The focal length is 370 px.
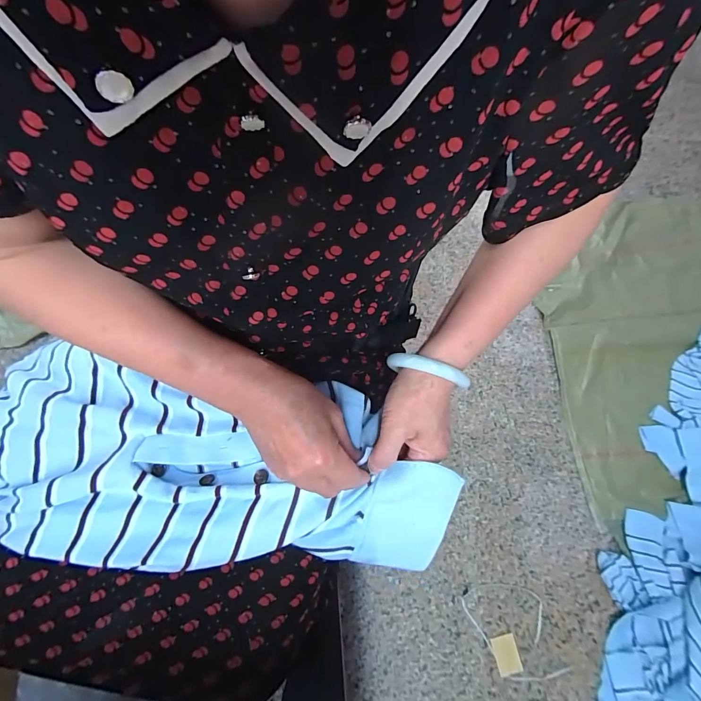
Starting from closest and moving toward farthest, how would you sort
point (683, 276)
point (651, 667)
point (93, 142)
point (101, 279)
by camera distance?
point (93, 142), point (101, 279), point (651, 667), point (683, 276)

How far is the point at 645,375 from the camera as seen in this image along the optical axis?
106.2 cm

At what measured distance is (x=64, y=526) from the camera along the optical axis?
1.030 feet

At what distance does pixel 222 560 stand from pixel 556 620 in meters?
0.924

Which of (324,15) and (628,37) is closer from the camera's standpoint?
(324,15)

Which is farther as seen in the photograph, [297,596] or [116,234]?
[297,596]

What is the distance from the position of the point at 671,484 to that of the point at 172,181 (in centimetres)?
126.7

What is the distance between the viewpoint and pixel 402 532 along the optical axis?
31.7 centimetres

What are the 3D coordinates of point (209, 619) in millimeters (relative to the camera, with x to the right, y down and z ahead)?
(-123, 235, 319)

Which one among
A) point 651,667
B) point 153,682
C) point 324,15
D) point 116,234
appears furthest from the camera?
point 651,667

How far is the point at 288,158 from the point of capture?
0.179 metres

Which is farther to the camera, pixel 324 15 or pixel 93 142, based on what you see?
pixel 93 142

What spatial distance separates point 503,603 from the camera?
0.868 meters

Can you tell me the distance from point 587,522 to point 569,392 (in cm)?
34.3

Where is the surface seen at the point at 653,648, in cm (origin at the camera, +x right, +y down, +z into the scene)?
(66.7, 65.6, 80.6)

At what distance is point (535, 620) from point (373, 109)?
3.619 ft

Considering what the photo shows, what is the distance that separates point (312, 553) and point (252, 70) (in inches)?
13.58

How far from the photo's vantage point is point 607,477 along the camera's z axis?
961mm

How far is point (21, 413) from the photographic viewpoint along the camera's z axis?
328 millimetres

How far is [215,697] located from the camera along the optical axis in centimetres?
31.2

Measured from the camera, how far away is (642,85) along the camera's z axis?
7.19 inches

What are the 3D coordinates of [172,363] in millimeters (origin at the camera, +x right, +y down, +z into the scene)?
(-124, 9, 254)

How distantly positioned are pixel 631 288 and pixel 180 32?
1.388 meters
